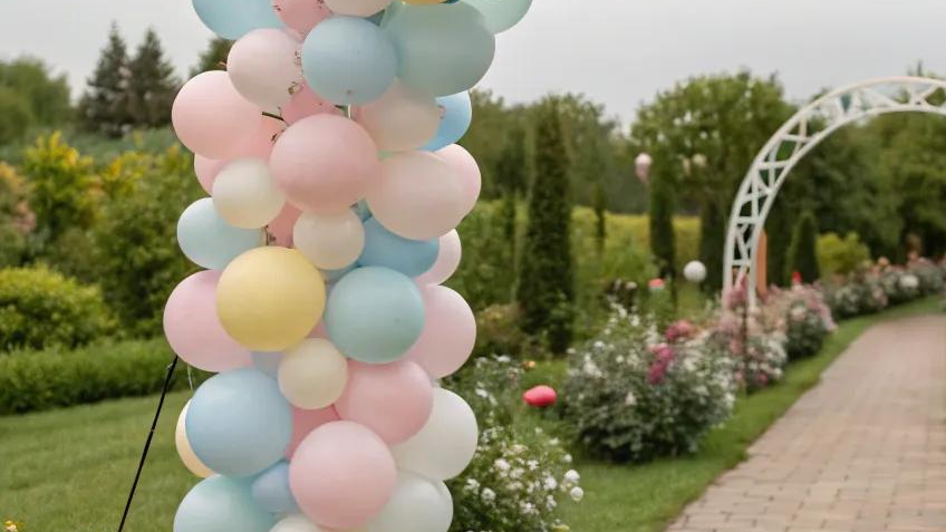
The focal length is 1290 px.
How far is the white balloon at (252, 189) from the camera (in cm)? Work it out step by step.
Opposite edges: (210, 193), (283, 193)
Actual size ≈ 23.2 cm
Apparent size = 283 − 210 = 73 px
Distance from the camera = focal length × actual size ÷ apparent size = 1290 × 23.2 ÷ 73 = 410.0 cm
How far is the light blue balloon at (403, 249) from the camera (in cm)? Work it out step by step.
Opposite edges: (364, 241), (437, 257)
Actual size ≈ 24.8 cm
Apparent size = √((437 − 364)² + (257 − 241)²) = 75 px
Distance from the camera = focal length × actual size ÷ apparent size = 1290 × 24.8 ÷ 75 = 426.6 cm
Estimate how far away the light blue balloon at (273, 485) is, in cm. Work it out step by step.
Opposite edges: (278, 462), (288, 515)
Actual size ≈ 17.0 cm
Apparent size = √((288 − 278)² + (515 − 462)²) = 54 px
Distance from the camera = focal length × actual size ÷ apparent size = 1290 × 17.0 ÷ 54 = 406.1 cm
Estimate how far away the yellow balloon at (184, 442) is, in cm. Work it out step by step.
Opposite edges: (184, 405), (208, 478)
Actual size ≈ 25.2 cm
Apparent size = √((208 − 184)² + (478 − 405)²) = 77 px
Distance from the camera = focal length × actual size ÷ apparent size = 1290 × 25.2 ÷ 77 = 422.2 cm
